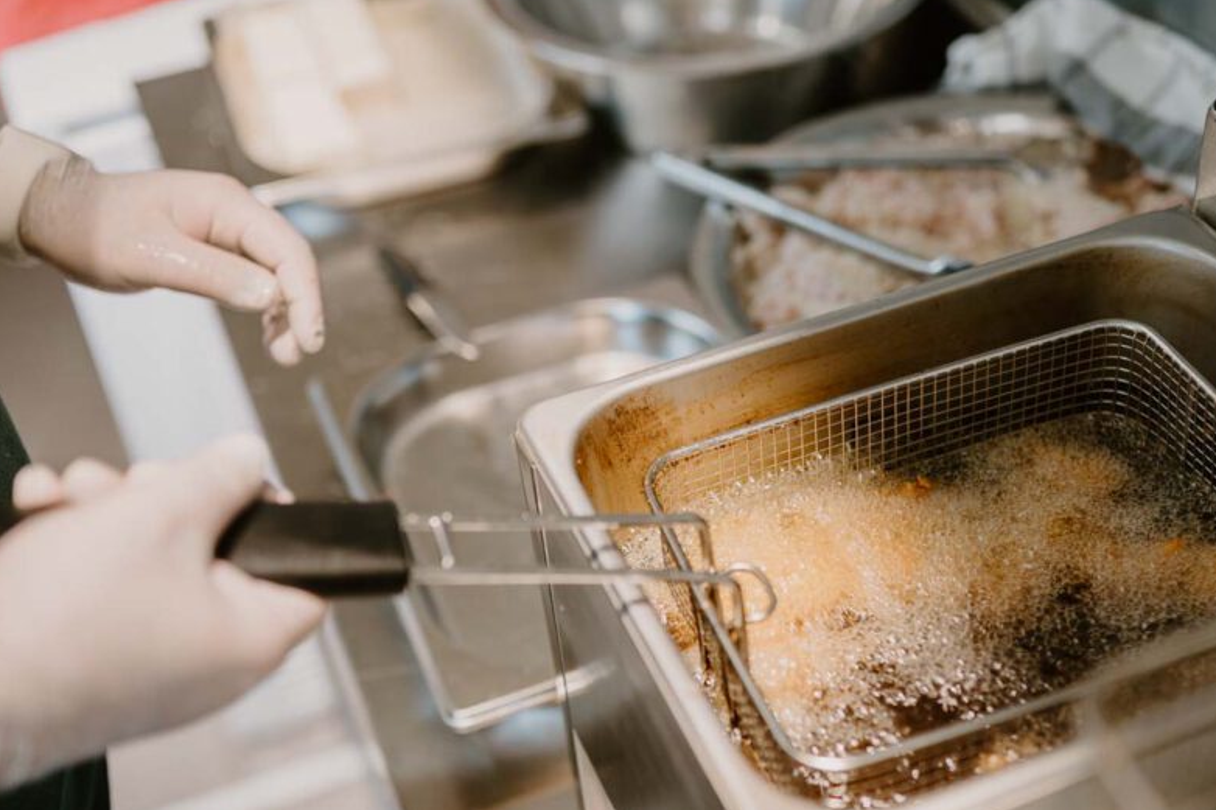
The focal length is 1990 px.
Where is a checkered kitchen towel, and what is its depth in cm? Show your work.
Location: (1101, 73)
Edges: (967, 36), (1205, 106)
Span in pixels = √((1205 − 967)² + (106 − 36)²) = 248 px
Real span ≈ 13.5 cm
Depth = focal length × real span / span in pixels = 1990 × 13.5 / 248 = 108.3 cm
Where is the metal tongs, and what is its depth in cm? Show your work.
Location: (798, 218)
Edges: (649, 159), (961, 271)
Span in pixels = √((961 − 649)² + (271 − 159)²) = 331 px
Real span ≈ 17.5 cm
Depth = focal length × real span / span in pixels = 1990 × 17.5 / 331 = 105.2 cm
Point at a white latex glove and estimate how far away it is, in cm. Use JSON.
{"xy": [86, 627], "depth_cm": 64.5}
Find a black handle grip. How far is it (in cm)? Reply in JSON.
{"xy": [282, 543], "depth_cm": 62.6}
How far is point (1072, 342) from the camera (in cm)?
71.9
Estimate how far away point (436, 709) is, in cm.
89.0
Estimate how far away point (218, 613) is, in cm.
65.0
